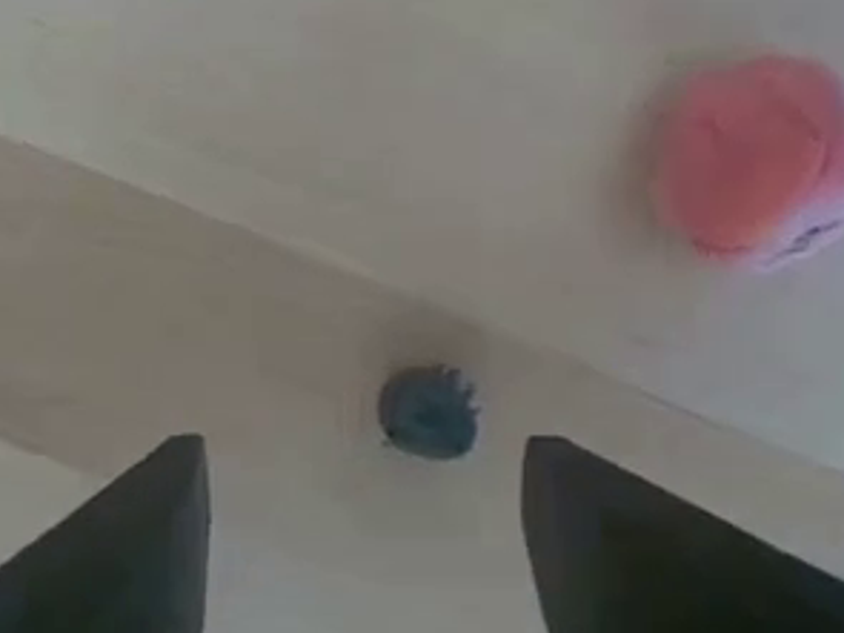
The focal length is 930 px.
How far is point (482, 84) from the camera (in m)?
0.143
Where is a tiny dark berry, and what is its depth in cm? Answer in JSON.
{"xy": [427, 411], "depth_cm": 15.1}
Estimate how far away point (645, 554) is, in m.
0.077
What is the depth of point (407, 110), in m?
0.144
